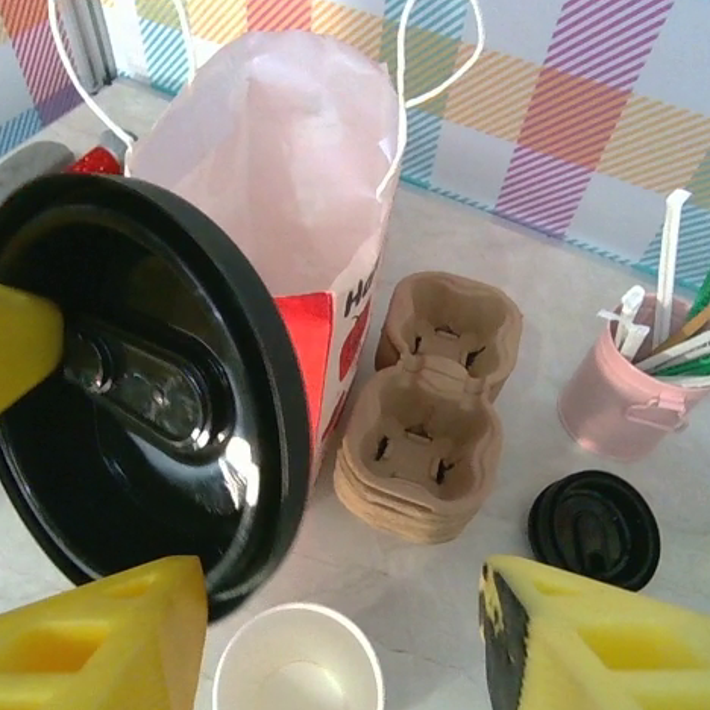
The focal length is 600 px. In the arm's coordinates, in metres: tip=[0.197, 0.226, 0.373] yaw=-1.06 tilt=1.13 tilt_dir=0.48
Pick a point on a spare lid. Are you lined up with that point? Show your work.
Spare lid: pixel (593, 527)
Spot straight below the gripper: below the picture
Gap right in the picture ≈ 0.215 m
Gap up in the picture ≈ 0.151 m
Picture right, in the arm's axes = (cos(yaw), sin(yaw)) = (cos(-1.06), sin(-1.06)) = (0.489, -0.872)
Picture up, in the arm's axes = (-sin(yaw), cos(yaw)) = (0.872, 0.489)
Move = gap right * picture right + gap up * picture up = 0.215 * (0.489, -0.872) + 0.151 * (0.872, 0.489) = (0.237, -0.114) m
Goal = tip + move = (0.197, 0.226) + (0.237, -0.114) = (0.434, 0.112) m
Distance to move = sqrt(0.237^2 + (-0.114)^2) = 0.263 m
Lined up (within 0.02 m)? 0.263 >= 0.02, so no
